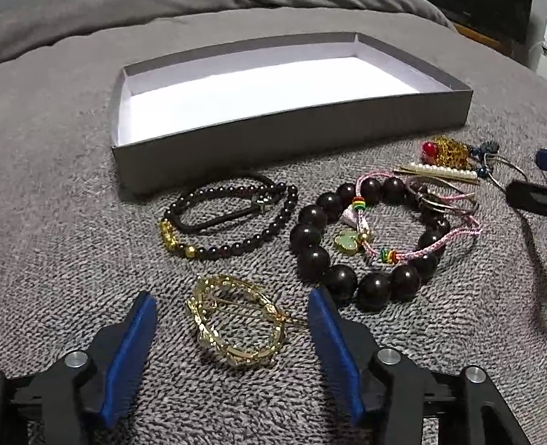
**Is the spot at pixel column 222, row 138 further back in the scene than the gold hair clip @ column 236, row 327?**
yes

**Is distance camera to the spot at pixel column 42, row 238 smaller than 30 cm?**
yes

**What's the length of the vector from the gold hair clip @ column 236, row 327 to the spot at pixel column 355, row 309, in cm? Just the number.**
4.8

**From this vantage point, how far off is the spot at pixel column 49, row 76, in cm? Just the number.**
36.0

